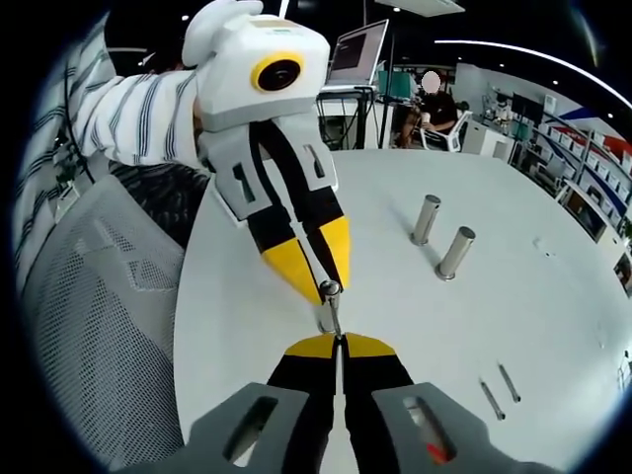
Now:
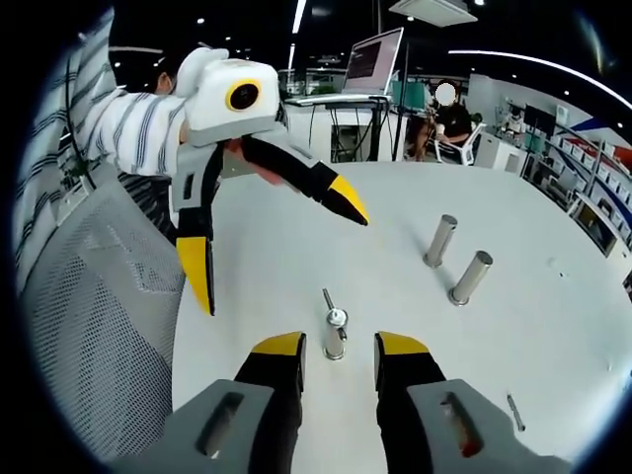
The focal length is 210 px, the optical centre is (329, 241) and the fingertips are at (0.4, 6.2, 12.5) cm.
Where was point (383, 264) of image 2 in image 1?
[371, 243]
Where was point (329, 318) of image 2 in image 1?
[321, 289]
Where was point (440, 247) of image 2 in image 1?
[425, 226]
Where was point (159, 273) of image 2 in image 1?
[162, 268]
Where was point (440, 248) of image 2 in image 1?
[425, 227]
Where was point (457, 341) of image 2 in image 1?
[445, 313]
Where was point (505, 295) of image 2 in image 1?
[490, 270]
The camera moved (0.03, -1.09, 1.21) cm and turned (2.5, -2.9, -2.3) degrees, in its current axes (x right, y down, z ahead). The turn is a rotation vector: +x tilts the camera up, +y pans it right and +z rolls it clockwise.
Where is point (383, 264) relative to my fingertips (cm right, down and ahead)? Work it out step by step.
Same point in image 1: (371, 243)
Lens distortion: small
Without the rotation = (371, 243) rotated by (-2.5, 2.9, 2.3) degrees = (382, 254)
Disparity in y = 254 − 264 = -10 px
Pixels from centre = 254 − 241 = 13 px
Depth = (focal length × move down − pixels from centre × move ahead) ÷ disparity = (210 × (-1.09) − 13 × 1.21) ÷ (-10) = (-228.9 − 15.73) ÷ (-10) = -244.63 ÷ (-10) = 24.5 cm
Right of the camera ≈ 6.5 cm
Down from the camera ≈ 2.7 cm
From the fingertips = (right, down, depth) − fingertips = (6.5, 2.7, 24.5) − (0.4, 6.2, 12.5) = (6.1, -3.5, 12.0) cm
Between the fingers? no
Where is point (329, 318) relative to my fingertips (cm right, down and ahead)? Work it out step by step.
Same point in image 1: (321, 289)
Lens distortion: too large to triangulate
Depth by eye ≈ 11.9 cm
Right of the camera ≈ 0.0 cm
Down from the camera ≈ 4.6 cm
From the fingertips = (right, down, depth) − fingertips = (0.0, 4.6, 11.9) − (0.4, 6.2, 12.5) = (-0.4, -1.6, -0.6) cm
Between the fingers? maybe
